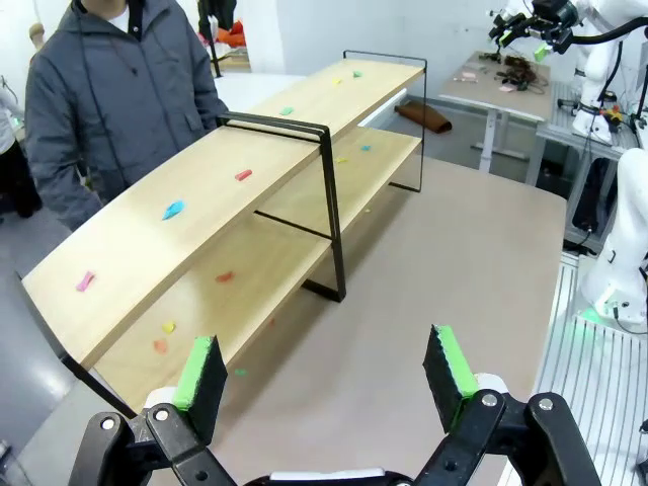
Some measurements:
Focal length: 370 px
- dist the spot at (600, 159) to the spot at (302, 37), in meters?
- 2.014 meters
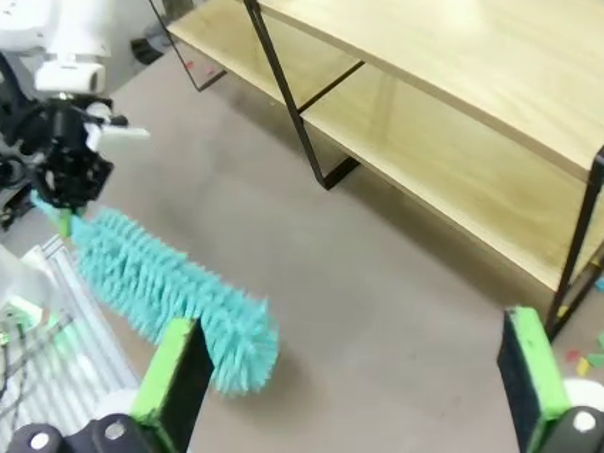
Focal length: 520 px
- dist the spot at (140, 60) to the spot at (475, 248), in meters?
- 2.369 meters
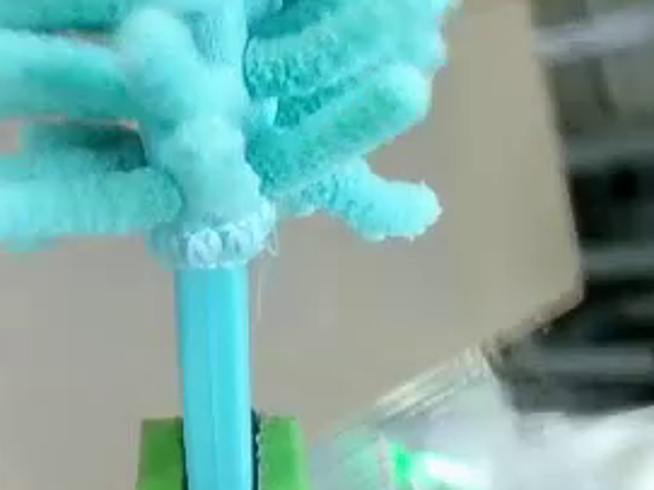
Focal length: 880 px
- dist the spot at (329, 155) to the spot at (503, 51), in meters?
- 1.009 meters
